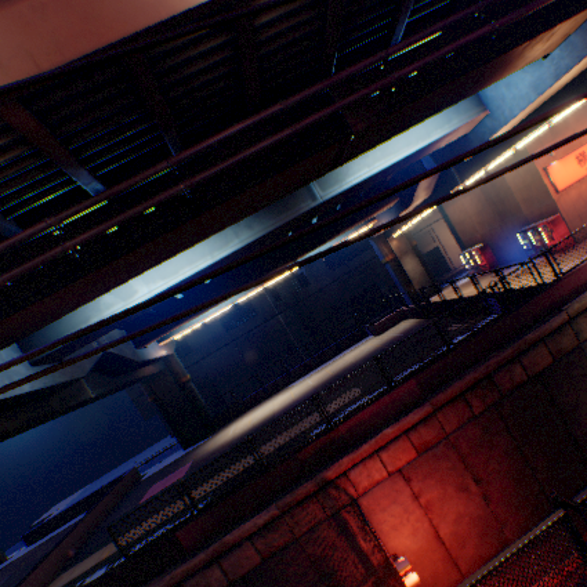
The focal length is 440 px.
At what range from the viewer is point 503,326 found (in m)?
15.1

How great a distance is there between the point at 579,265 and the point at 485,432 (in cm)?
731

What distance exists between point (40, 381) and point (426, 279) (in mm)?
29768

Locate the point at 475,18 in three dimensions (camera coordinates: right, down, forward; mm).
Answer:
(4354, -6461, 10383)

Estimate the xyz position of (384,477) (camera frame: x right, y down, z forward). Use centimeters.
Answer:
(309, 618, 1421)

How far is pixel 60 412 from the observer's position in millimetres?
17854

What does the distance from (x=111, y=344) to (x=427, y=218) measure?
1961 inches

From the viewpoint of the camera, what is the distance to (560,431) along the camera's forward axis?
48.3 ft

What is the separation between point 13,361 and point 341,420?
13227 mm

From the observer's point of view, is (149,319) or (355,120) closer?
(355,120)

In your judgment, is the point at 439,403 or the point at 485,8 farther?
the point at 439,403

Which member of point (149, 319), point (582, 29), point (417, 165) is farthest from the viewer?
point (149, 319)

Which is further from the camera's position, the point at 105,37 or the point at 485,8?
the point at 485,8

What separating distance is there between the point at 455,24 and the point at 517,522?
15418 millimetres

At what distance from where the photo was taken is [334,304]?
47.7 meters

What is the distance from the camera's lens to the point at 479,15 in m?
10.4

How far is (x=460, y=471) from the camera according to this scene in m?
14.4

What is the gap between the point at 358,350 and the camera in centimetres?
3275

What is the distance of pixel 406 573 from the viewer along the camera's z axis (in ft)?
41.9

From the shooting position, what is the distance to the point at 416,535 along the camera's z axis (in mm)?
14154

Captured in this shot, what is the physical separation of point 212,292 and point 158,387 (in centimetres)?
1286

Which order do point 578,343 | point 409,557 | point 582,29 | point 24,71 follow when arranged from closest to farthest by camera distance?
1. point 24,71
2. point 582,29
3. point 409,557
4. point 578,343

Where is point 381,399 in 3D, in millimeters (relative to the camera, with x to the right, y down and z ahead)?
(3062, 3659, 14625)
